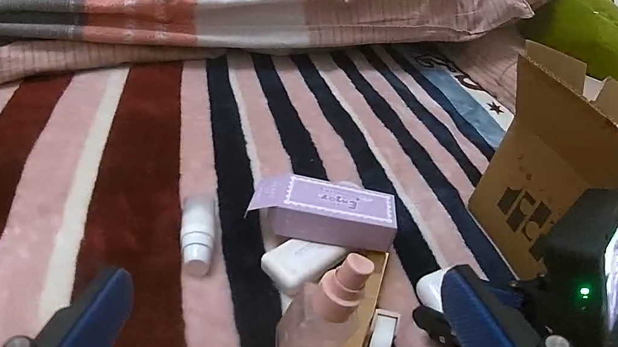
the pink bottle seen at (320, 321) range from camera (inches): 7
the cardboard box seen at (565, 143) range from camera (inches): 8
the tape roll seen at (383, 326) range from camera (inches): 7
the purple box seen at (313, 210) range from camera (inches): 10
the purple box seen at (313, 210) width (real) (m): 0.04
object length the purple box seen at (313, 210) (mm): 106
